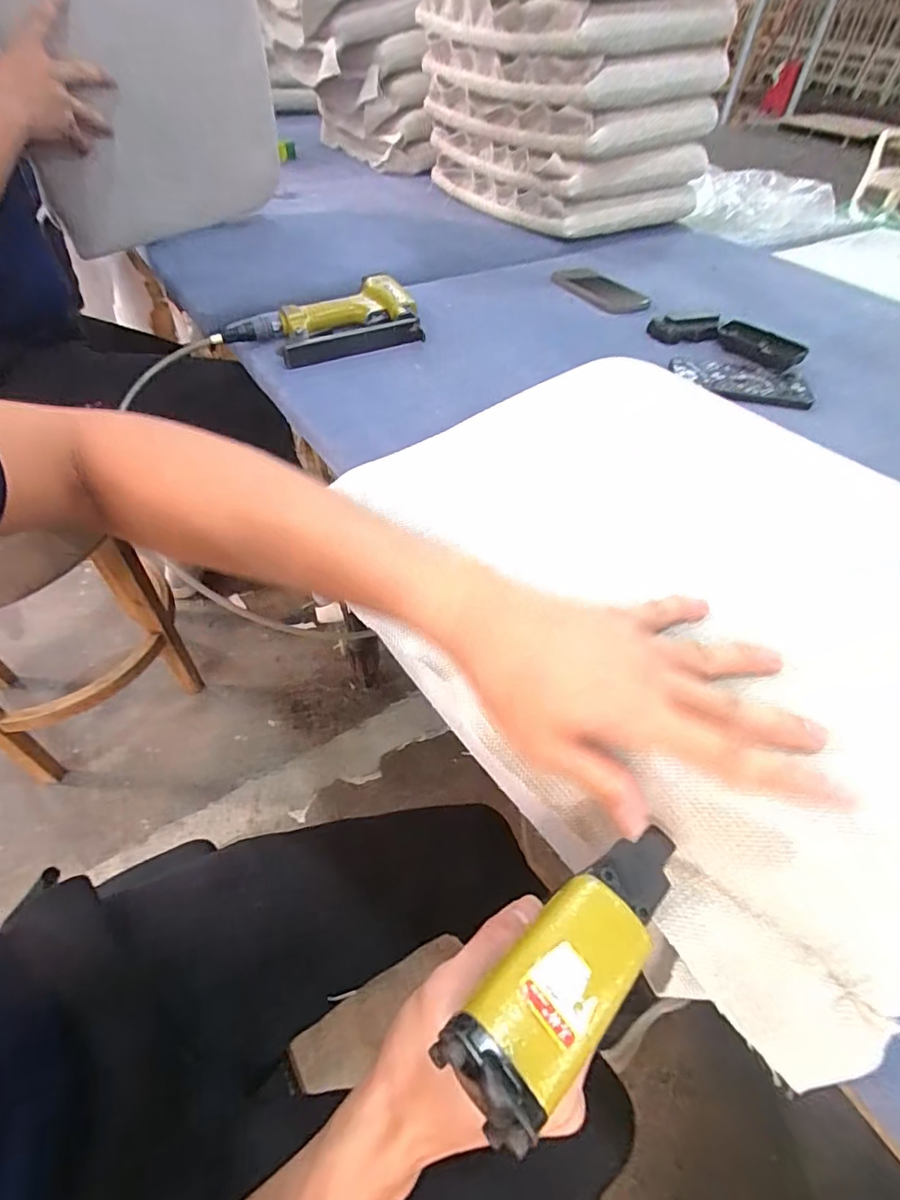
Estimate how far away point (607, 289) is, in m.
0.850
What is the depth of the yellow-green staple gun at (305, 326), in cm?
69.2
